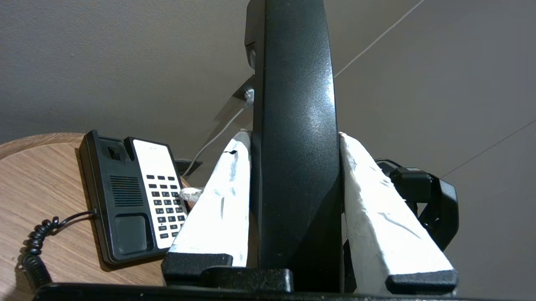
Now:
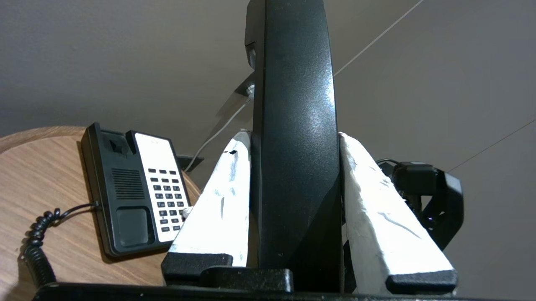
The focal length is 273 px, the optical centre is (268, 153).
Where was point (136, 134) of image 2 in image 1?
[134, 141]
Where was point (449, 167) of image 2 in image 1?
[447, 170]
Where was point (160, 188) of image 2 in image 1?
[158, 194]
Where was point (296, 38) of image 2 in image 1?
moved
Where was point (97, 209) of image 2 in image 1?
[95, 216]
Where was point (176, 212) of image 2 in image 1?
[174, 218]
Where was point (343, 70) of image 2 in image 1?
[343, 72]
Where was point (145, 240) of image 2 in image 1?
[143, 247]
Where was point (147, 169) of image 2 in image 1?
[146, 176]
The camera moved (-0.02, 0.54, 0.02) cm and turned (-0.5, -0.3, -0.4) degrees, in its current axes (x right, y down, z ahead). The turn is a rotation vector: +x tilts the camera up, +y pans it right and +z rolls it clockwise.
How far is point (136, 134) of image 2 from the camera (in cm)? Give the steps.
Same point in image 1: (134, 141)
Lens distortion: small
With the camera's turn undone = (134, 141) rotated by (0.5, 0.3, 0.4) degrees = (136, 138)
Parallax in y = 138 - 134 = 4 px, too small to triangulate
Depth ~ 47.7 cm
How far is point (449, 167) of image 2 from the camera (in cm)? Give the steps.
Same point in image 1: (447, 170)
Lens distortion: small
With the camera's turn undone = (447, 170) rotated by (0.5, 0.3, 0.4) degrees = (449, 169)
Parallax in y = 169 - 167 = 2 px, too small to triangulate
Depth ~ 74.4 cm
